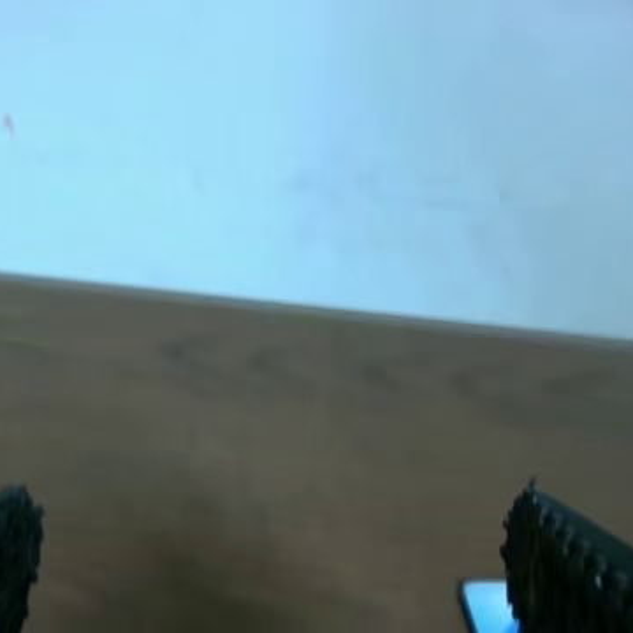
Prompt: From the wrist cam's point of view, where is the phone at [482, 595] relative to the gripper's aim, horizontally and vertically?
Response: 0.136m right and 0.261m down, roughly.

Prompt: By how much should the gripper move forward to bring its tips level with the phone at [482, 595]?
Response: 0.188m ahead.

